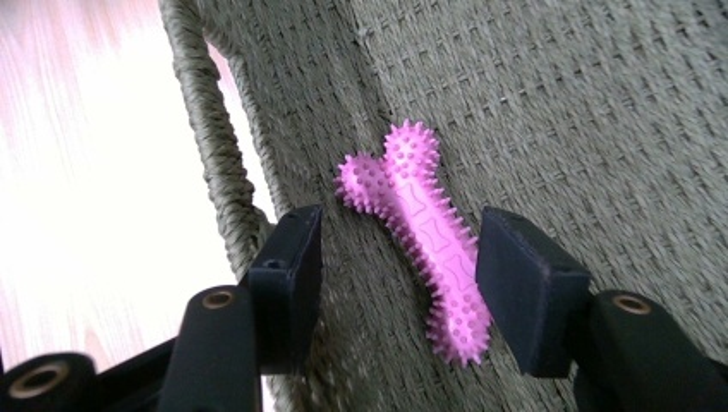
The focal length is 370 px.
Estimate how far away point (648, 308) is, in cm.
6.4
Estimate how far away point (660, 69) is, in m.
0.195
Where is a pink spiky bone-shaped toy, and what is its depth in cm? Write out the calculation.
Position in the image: (424, 232)
Edges: (382, 158), (489, 332)
Size in pixels = √((489 − 382)² + (332 − 158)²) = 204 px
True size ≈ 9.5 cm
Depth = focal length × true size ÷ size in pixels = 370 × 9.5 ÷ 204 = 17.2 cm
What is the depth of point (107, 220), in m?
0.251
